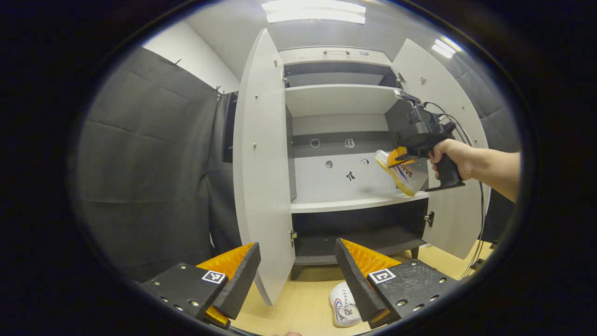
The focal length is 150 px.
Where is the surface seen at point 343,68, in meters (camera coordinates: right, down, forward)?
(0.214, -0.537, 0.512)

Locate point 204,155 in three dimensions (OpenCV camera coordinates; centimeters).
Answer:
(-75.5, -14.2, 103.9)

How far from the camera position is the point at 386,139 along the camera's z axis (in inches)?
25.16

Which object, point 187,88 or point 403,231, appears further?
point 187,88

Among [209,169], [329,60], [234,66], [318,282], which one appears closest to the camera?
[318,282]

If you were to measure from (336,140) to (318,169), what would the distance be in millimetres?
180

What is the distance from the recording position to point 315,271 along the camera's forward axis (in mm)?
413

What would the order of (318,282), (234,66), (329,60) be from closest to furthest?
(318,282) → (329,60) → (234,66)

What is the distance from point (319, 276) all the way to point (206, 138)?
1.29m

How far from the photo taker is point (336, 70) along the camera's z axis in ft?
1.75

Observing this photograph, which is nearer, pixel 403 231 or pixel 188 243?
pixel 403 231

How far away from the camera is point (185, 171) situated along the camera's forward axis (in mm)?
858

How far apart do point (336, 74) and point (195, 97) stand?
108.4cm

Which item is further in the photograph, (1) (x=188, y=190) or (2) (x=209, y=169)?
(2) (x=209, y=169)

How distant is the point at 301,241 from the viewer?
0.49 metres

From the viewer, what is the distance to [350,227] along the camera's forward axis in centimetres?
57.9

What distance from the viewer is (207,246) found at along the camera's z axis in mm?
908

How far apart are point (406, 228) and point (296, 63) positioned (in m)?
0.90

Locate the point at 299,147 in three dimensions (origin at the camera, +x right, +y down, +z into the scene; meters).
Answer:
(0.009, -0.125, 0.696)

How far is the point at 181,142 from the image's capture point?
2.680ft

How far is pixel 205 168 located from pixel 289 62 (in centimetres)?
104.2

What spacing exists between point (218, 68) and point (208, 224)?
7.593 ft

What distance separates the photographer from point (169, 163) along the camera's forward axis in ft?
2.38
